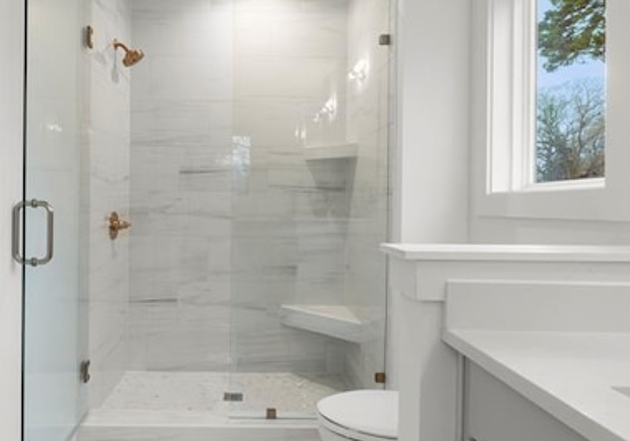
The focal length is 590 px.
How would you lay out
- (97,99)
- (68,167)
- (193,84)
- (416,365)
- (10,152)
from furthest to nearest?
(193,84), (97,99), (68,167), (10,152), (416,365)

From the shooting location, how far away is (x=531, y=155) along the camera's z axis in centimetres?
232

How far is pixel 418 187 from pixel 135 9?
2.08 m

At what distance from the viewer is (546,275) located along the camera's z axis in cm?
123

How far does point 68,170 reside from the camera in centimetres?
215

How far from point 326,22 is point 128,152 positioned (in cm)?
129

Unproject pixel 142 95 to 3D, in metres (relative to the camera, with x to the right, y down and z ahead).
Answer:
(-0.97, -0.70, 3.18)

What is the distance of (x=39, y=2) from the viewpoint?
179cm

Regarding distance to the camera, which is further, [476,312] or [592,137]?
[592,137]

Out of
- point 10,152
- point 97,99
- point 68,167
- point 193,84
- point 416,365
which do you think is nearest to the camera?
point 416,365

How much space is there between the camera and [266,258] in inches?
106

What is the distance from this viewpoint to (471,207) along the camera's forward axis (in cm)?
252

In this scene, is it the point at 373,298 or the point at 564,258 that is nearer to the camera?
the point at 564,258

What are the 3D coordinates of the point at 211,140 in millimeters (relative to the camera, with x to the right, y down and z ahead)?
(-569, -436, 3155)

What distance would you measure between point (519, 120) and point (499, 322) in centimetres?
137

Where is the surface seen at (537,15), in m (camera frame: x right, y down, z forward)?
(0.81, -0.76, 2.29)

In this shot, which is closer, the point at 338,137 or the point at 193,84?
the point at 338,137

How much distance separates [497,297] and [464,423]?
246 mm

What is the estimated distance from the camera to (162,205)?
3.19 m

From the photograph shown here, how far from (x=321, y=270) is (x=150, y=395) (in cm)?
107

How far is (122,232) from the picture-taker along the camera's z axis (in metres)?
3.19

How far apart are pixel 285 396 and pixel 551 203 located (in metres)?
1.40

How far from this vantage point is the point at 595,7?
192 cm
